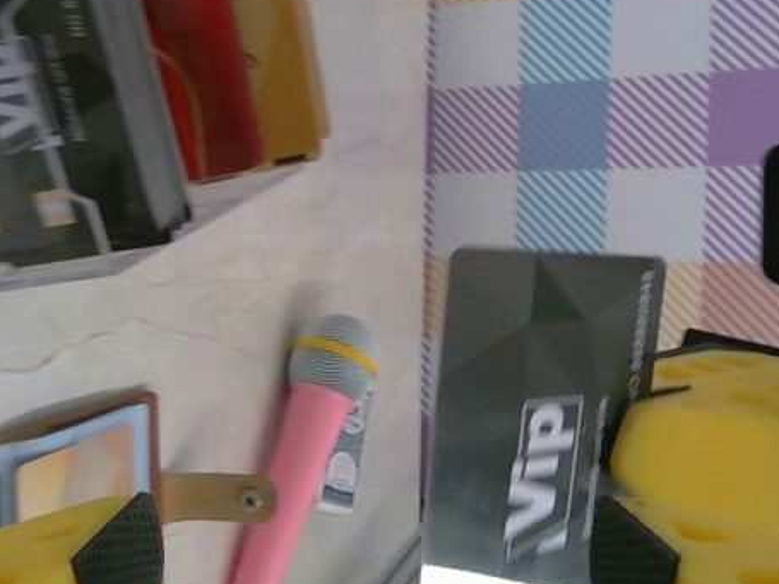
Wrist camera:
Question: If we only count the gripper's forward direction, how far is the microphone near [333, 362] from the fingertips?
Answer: I'd say 24.9 centimeters.

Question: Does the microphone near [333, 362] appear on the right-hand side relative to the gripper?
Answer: no

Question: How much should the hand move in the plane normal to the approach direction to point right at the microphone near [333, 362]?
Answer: Move 2.1 centimeters to the left and 13.4 centimeters down.

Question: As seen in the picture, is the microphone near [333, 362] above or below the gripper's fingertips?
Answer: In the picture, the microphone near [333, 362] is above the gripper's fingertips.

